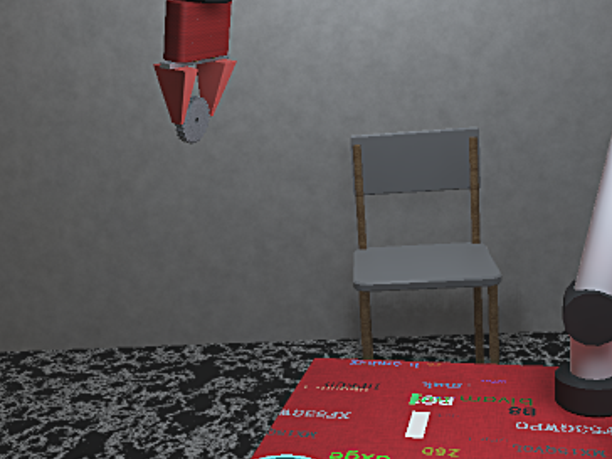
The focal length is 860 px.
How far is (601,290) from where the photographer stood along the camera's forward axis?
83.3 centimetres

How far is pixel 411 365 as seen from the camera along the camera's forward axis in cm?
100.8

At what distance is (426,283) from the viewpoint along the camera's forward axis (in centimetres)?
256.2

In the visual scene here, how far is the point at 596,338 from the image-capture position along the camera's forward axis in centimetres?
83.7

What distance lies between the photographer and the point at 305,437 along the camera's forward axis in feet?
2.781

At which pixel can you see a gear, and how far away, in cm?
(194, 121), 92.6 cm
